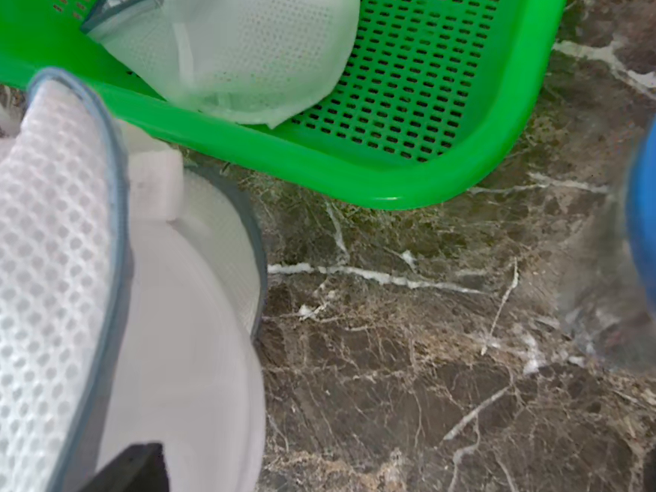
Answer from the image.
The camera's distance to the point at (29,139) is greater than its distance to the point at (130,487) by 56 millimetres.
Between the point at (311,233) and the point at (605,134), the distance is 191 millimetres.
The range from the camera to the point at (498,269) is 286 millimetres.
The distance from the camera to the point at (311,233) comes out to 333 millimetres.
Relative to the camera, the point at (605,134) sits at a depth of 275 millimetres.
